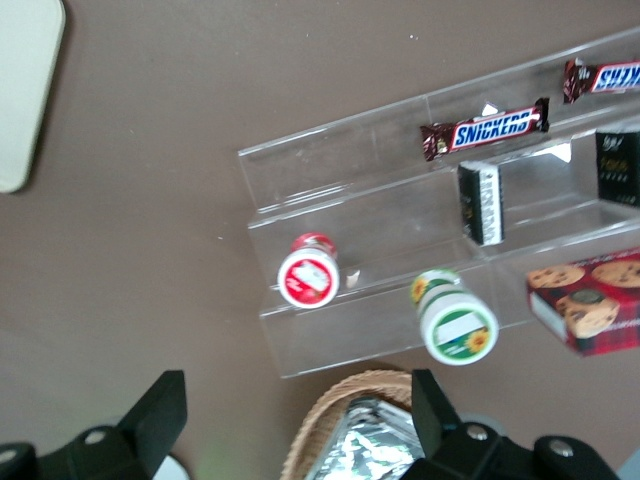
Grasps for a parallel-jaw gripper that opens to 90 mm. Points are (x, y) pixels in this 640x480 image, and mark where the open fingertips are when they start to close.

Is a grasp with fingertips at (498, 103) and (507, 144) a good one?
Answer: Yes

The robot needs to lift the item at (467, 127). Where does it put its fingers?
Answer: [[491, 100], [498, 151]]

